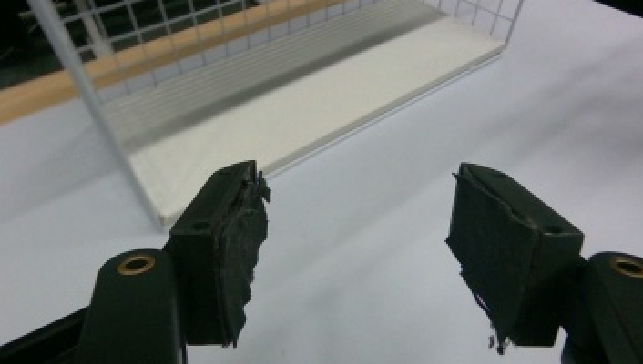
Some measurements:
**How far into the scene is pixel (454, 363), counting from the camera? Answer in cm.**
22.2 centimeters.

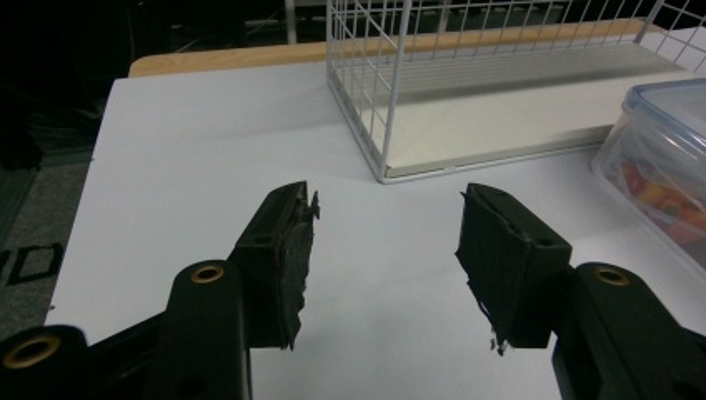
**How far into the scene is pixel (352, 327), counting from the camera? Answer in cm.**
18.7 centimeters.

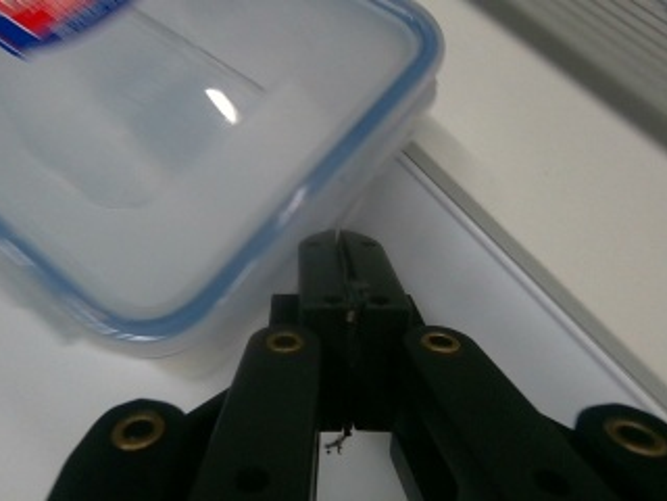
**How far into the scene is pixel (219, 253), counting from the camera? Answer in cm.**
15.6 centimeters.

